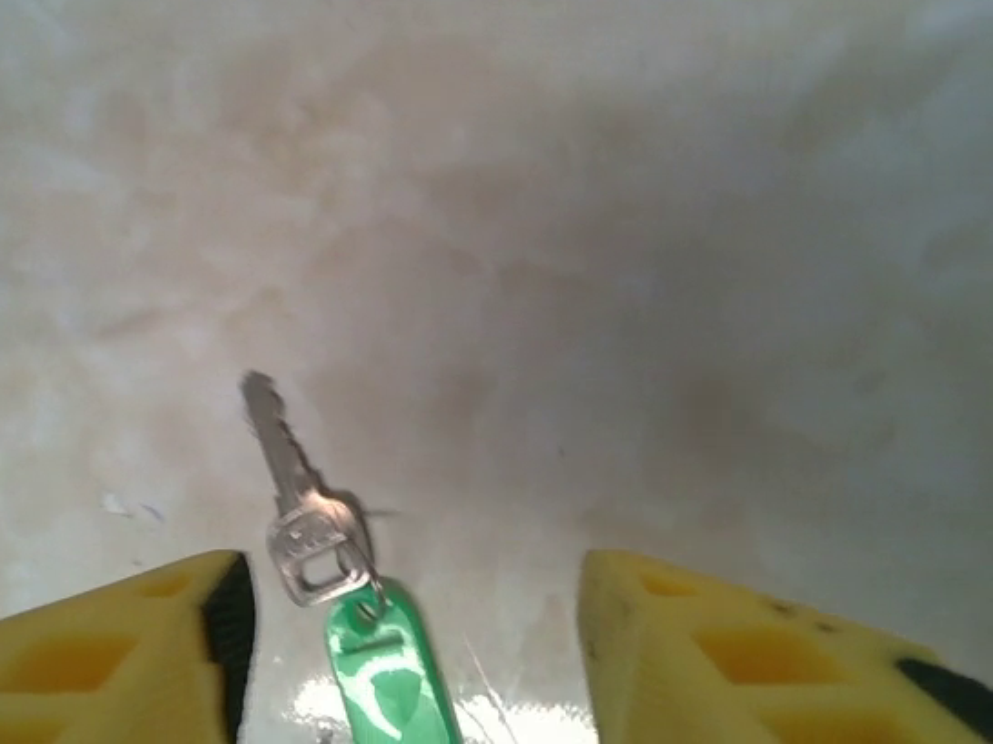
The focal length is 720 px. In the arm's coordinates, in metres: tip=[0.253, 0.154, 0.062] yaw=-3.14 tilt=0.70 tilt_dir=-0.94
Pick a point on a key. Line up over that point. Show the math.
Key: pixel (315, 526)
Where the gripper would land: (528, 521)
Gap right in the image ≈ -0.047 m
Gap up in the image ≈ -0.004 m
Image right, in the arm's axes = (cos(yaw), sin(yaw)) = (cos(-3.14), sin(-3.14)) = (-1.000, -0.002)
Image up, in the arm's axes = (-sin(yaw), cos(yaw)) = (0.002, -1.000)
Move = gap right × image right + gap up × image up = -0.047 × (-1.000, -0.002) + (-0.004) × (0.002, -1.000) = (0.047, 0.004) m
Goal = tip + move = (0.253, 0.154) + (0.047, 0.004) = (0.300, 0.158) m
Distance to move = √(0.047² + 0.004²) = 0.047 m
Already lined up (within 0.02 m)? 0.047 ≥ 0.02, so no
